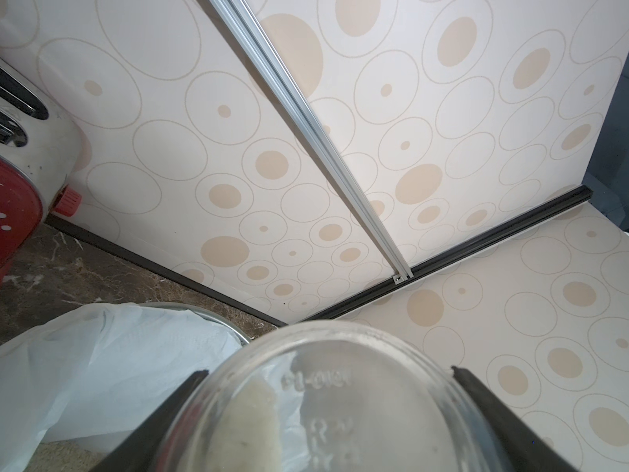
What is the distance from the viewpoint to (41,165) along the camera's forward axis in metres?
0.285

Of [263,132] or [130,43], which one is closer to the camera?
[130,43]

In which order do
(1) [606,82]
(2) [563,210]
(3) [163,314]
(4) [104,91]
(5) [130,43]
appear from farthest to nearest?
(2) [563,210] → (1) [606,82] → (4) [104,91] → (5) [130,43] → (3) [163,314]

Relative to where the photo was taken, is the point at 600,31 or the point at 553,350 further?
the point at 553,350

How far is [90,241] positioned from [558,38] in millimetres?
843

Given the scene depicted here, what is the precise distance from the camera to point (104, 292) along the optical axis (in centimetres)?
45.8

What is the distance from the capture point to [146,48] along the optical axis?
0.335 metres

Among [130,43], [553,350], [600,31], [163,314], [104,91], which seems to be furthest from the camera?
[553,350]

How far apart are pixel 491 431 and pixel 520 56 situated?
549 mm

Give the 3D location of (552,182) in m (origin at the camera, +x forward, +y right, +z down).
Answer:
(0.640, 0.610, -0.129)

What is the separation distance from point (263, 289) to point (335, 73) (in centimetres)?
55.2

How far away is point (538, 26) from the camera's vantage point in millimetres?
379

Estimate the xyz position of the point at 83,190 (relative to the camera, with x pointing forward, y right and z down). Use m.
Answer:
(0.454, -0.379, -0.069)

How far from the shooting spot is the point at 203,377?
84 millimetres

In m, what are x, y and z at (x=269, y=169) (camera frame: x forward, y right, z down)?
(0.488, -0.082, -0.114)

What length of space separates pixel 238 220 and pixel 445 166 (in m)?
0.450

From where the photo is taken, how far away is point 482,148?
0.527 metres

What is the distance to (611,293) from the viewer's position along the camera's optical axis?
562 millimetres

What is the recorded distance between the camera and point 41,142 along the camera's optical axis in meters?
0.295

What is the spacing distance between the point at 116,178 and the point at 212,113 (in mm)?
199

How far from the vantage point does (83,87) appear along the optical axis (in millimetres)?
354

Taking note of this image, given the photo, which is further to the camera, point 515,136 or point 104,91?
point 515,136

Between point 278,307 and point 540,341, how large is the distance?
27.40 inches
